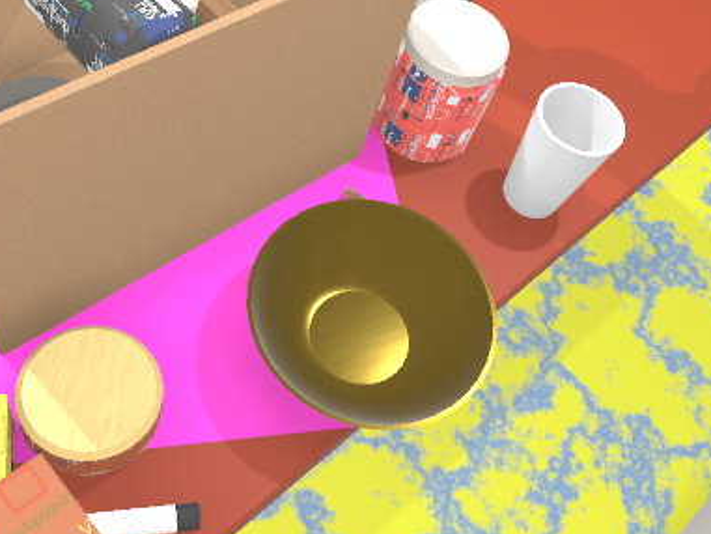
Prompt: what is distance between the jar at column 441, row 79 and the cup at column 555, row 163
In millimetres, please. Just the number.
Response: 100

Prompt: Estimate the camera's range to the spot at column 411, row 96. In millimetres, please. Just the number.
Response: 666

Prompt: Please compute the straight-line distance between the spot at column 19, row 413 and the spot at column 193, row 170. In millimetres, please. Just the number.
Response: 173

Prompt: Check whether the distance from the camera to the jar at column 441, row 79 exceeds 400 millimeters. Reply YES or NO.
Response: YES.

Prompt: What depth does the camera see the spot at column 193, row 170 at in millimetres? Just the number.
Response: 554

Prompt: I'd like to know the distance between the spot at column 32, row 316 and the spot at column 92, row 140. In millimetres, please. Just the number.
Response: 154

